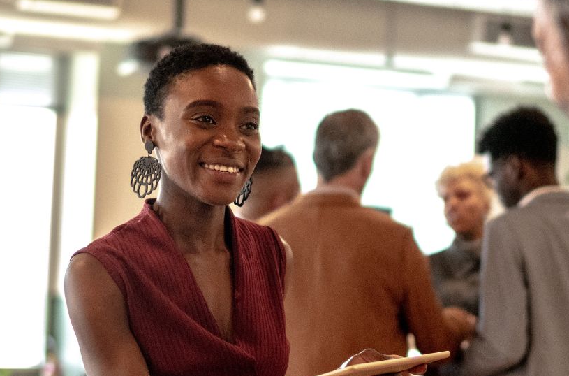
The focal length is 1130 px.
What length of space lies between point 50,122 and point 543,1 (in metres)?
10.8

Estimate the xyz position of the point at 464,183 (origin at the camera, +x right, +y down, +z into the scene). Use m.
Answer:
(0.76, -0.02, 4.79)

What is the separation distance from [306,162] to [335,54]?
117 centimetres

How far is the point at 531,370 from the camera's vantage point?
3.51 m

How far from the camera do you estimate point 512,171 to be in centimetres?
375

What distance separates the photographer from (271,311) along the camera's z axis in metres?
2.13

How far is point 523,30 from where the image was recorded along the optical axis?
11667mm

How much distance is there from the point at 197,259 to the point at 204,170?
0.17 m

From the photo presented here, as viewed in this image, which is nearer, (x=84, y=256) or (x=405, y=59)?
(x=84, y=256)

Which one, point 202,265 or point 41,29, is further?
point 41,29

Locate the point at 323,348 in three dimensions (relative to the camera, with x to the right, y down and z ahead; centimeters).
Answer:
(11, 46, 323)

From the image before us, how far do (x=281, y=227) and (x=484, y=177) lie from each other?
166cm

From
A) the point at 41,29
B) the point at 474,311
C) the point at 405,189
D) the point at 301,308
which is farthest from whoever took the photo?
the point at 405,189

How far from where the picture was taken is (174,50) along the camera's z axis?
88.9 inches

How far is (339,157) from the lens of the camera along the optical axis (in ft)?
11.7

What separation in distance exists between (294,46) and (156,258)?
9.49 m

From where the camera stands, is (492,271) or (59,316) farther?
(59,316)

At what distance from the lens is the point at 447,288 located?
4.42m

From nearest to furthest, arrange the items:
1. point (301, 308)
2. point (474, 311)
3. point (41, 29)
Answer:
1. point (301, 308)
2. point (474, 311)
3. point (41, 29)

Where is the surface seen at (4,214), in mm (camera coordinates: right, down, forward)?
(-2795, 263, 11300)

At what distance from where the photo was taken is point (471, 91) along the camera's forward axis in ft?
41.9

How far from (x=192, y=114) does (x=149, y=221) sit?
22 cm

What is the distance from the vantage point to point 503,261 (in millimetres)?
3527
